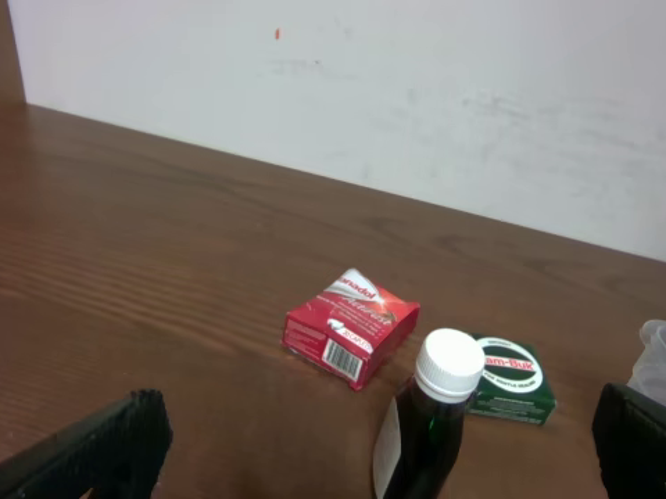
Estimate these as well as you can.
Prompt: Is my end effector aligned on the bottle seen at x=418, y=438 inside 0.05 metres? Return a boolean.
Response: False

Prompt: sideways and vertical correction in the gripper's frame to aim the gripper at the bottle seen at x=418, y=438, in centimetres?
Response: 2.3 centimetres right / 10.5 centimetres down.

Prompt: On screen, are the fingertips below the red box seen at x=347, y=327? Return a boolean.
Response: True.

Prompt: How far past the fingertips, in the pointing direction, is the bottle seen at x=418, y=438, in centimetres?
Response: 8.4 centimetres.

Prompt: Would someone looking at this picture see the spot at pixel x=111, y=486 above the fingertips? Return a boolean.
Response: False.

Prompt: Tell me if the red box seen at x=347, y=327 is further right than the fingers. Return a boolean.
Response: False

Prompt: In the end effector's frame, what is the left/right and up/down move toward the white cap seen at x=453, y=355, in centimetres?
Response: 3.7 centimetres right / 6.0 centimetres down.

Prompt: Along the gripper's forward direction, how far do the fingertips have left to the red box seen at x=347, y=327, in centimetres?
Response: 19.1 centimetres.

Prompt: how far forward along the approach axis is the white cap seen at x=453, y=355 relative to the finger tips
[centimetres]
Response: 9.1 centimetres.

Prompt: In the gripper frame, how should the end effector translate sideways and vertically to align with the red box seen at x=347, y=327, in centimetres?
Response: 1.7 centimetres left / 11.7 centimetres down.

